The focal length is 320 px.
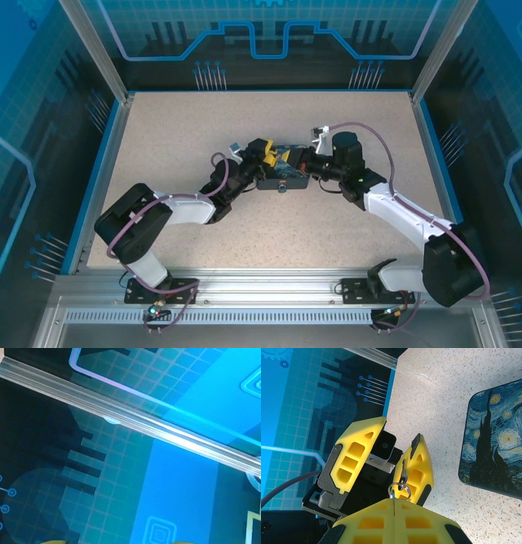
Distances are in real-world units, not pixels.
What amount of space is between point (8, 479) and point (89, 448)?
0.198 meters

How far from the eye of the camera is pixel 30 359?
28.76 inches

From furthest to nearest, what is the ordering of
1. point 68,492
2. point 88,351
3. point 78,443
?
point 78,443
point 68,492
point 88,351

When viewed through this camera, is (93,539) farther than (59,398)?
No

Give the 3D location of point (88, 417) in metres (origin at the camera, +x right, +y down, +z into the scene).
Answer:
(-0.106, -0.072, 0.796)

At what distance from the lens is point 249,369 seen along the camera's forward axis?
61.5 centimetres

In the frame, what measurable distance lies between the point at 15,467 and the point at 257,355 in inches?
21.07

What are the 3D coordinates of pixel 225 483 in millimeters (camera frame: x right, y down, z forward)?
(251, 100, 865)

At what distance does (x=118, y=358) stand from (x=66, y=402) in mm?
193

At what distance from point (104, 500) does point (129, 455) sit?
5.10 inches

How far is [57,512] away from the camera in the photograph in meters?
0.694

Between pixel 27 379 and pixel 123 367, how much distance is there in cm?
24.0

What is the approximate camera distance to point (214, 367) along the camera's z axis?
63.3cm

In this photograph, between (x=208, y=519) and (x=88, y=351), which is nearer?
(x=88, y=351)

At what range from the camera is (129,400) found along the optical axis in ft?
2.602

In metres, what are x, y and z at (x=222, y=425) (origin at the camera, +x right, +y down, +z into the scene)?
(0.225, -0.051, 0.799)

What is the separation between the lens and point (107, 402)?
80.1 centimetres

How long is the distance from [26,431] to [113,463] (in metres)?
0.217

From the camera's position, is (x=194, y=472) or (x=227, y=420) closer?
(x=227, y=420)

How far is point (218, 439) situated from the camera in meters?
0.856

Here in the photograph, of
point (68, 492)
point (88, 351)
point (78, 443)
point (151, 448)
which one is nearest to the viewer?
point (88, 351)

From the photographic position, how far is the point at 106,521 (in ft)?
2.376

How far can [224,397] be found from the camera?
2.313 feet
